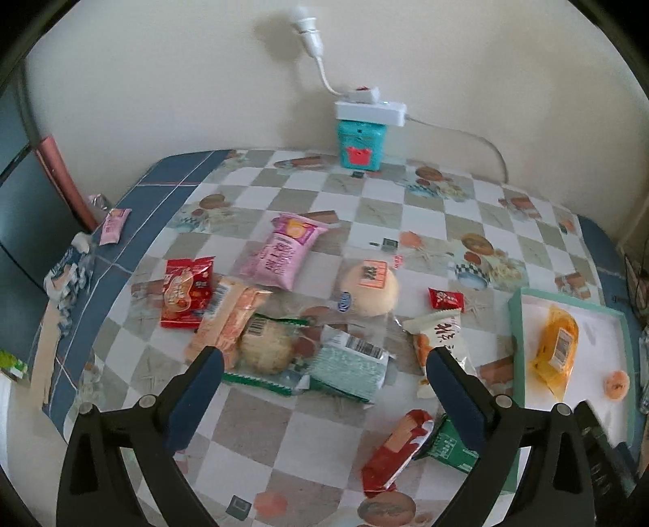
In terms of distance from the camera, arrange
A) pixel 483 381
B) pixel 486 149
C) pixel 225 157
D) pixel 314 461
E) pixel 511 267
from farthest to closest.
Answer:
pixel 225 157, pixel 486 149, pixel 511 267, pixel 483 381, pixel 314 461

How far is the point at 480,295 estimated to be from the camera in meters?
0.258

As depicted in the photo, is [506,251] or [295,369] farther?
[506,251]

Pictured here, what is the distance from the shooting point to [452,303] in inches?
9.47

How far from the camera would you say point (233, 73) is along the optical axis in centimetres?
35.5

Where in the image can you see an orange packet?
[558,349]

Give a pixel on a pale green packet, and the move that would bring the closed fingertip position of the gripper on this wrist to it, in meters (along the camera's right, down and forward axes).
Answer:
[349,367], offset (0.022, 0.040, 0.071)

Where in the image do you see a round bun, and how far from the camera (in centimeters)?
(369, 290), 22.8 centimeters

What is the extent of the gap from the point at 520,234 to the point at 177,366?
521 mm

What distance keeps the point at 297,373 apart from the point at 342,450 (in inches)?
3.36

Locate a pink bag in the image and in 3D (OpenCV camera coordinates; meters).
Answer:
[284, 251], at (-0.042, -0.029, 0.270)

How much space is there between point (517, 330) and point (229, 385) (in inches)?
12.29

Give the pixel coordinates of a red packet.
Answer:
(187, 292)

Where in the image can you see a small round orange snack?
(617,385)

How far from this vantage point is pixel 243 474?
0.168 meters

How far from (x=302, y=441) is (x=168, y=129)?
2.436ft

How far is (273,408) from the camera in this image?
208 millimetres

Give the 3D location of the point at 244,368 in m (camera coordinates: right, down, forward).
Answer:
(-0.078, 0.089, 0.227)

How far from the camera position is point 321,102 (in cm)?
38.3

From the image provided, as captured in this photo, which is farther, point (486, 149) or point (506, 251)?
point (486, 149)

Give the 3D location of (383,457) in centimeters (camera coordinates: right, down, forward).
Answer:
(4.4, 13.1, 14.4)

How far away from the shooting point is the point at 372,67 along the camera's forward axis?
302 millimetres

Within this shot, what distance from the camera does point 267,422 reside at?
20.0cm
